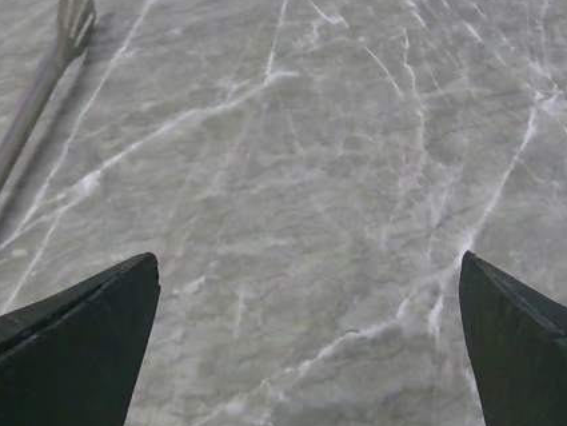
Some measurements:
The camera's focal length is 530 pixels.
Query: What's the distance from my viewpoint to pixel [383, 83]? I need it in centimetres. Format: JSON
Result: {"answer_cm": 34.0}
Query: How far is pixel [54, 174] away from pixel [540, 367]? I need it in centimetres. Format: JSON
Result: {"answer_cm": 31.1}
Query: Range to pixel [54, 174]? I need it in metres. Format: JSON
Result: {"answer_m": 0.333}
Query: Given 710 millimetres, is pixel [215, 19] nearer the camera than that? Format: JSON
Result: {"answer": true}
